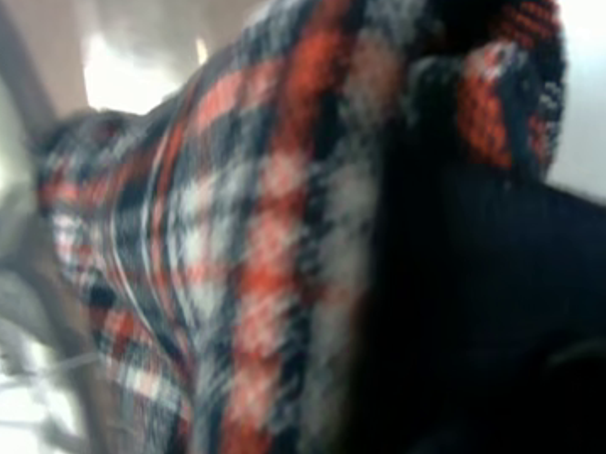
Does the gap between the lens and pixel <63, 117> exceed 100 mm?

Yes.

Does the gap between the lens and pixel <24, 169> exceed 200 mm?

Yes.

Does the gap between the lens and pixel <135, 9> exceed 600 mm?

No.

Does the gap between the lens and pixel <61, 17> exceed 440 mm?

No.

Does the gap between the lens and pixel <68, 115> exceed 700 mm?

No.

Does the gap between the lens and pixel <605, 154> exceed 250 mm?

No.

